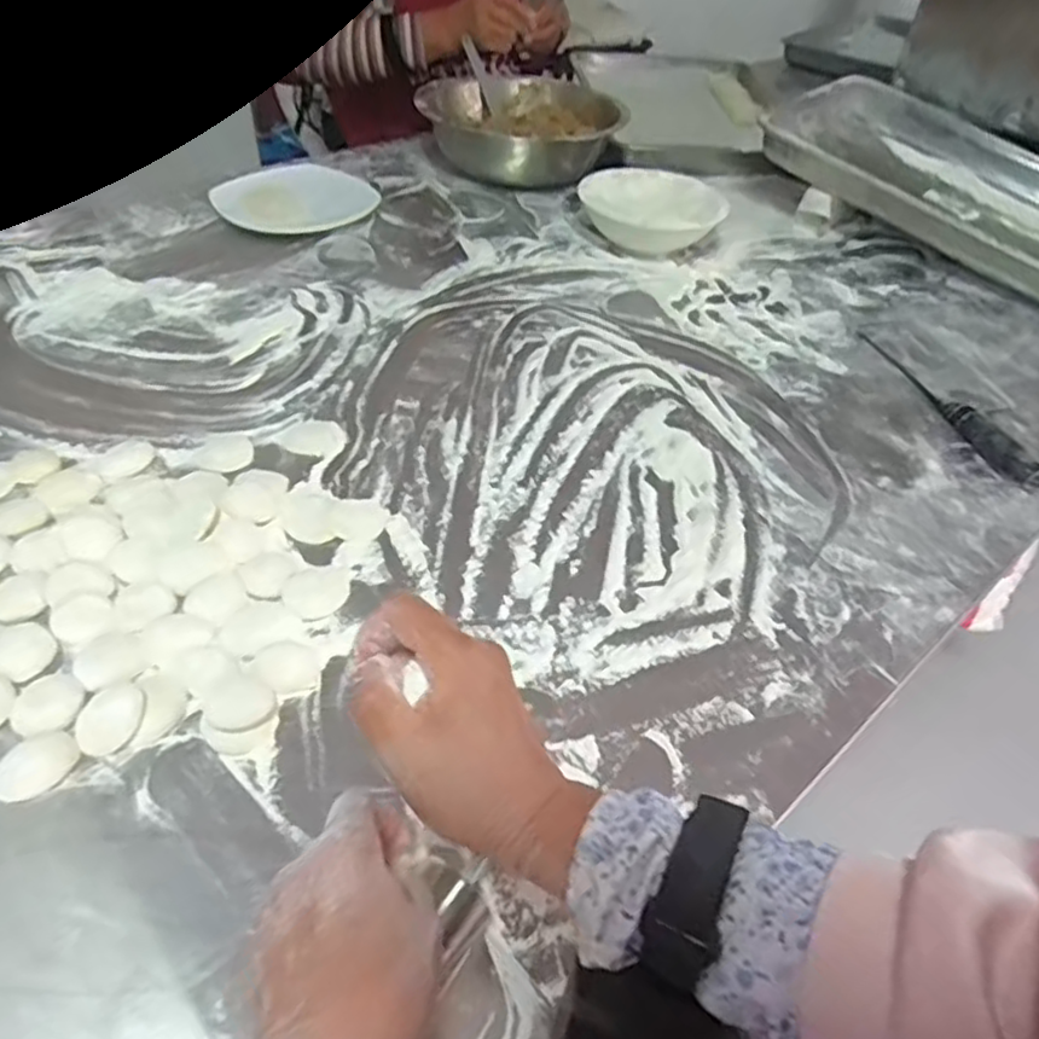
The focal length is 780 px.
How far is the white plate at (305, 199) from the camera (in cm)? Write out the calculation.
Endpoints: (215, 211), (375, 189)
Physical size ≈ 20.6 cm
Apparent size = √((375 − 215)² + (211 − 189)²) = 162 px
Depth = focal length × physical size ÷ apparent size = 780 × 20.6 ÷ 162 = 99.2 cm
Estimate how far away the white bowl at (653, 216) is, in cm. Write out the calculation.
Endpoints: (577, 195), (729, 208)
Physical size ≈ 18.7 cm
Apparent size = √((729 − 577)² + (208 − 195)²) = 153 px
Depth = focal length × physical size ÷ apparent size = 780 × 18.7 ÷ 153 = 95.3 cm
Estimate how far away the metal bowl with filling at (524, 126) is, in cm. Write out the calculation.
Endpoints: (413, 102), (628, 118)
Physical size ≈ 31.2 cm
Apparent size = √((628 − 413)² + (118 − 102)²) = 216 px
Depth = focal length × physical size ÷ apparent size = 780 × 31.2 ÷ 216 = 112.7 cm
